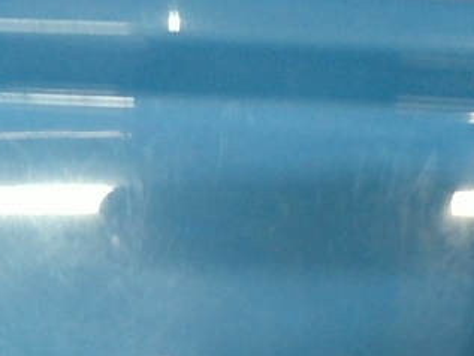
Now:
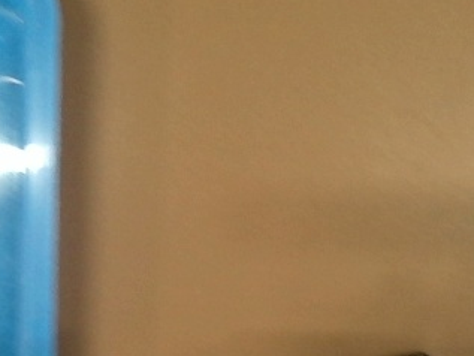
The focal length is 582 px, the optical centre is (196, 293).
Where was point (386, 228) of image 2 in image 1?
out of view
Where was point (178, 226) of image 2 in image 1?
out of view
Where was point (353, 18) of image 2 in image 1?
out of view
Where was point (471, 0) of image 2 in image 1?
out of view
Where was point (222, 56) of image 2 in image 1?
out of view
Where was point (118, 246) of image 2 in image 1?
out of view
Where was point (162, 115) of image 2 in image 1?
out of view
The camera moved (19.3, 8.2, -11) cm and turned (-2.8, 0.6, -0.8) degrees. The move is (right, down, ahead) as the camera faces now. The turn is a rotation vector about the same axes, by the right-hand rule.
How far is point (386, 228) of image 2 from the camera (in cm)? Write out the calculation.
In image 1: out of view, so can't triangulate
Depth ≈ 30.7 cm
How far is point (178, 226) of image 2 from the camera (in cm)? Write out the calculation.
In image 1: out of view, so can't triangulate
Depth ≈ 30.8 cm
